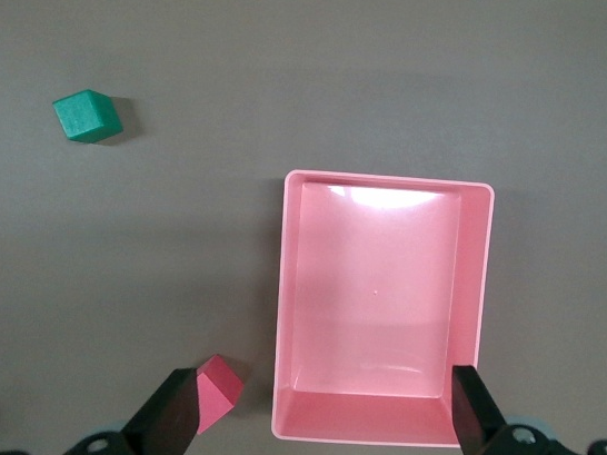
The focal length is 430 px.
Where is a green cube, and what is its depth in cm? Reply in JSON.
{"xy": [88, 116], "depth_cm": 52.1}
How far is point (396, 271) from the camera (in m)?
0.59
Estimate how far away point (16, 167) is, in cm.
57.0
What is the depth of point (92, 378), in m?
0.60
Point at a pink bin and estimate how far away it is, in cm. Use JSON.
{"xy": [385, 265], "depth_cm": 59.2}
